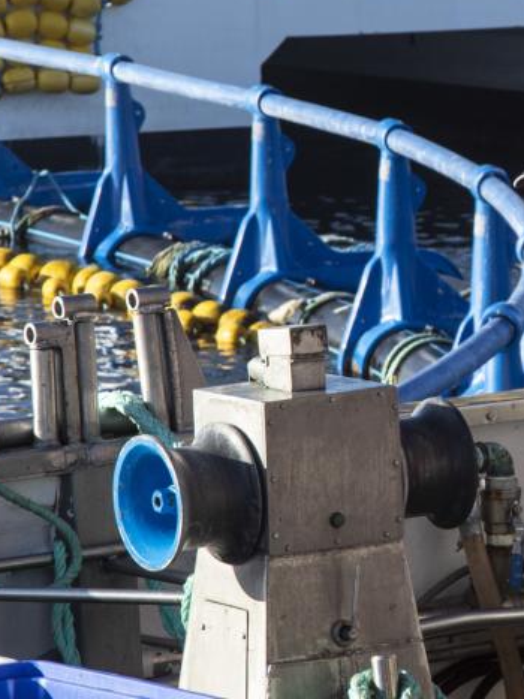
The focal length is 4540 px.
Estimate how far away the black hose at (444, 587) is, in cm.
1092.2
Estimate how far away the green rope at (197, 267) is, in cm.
2503.8
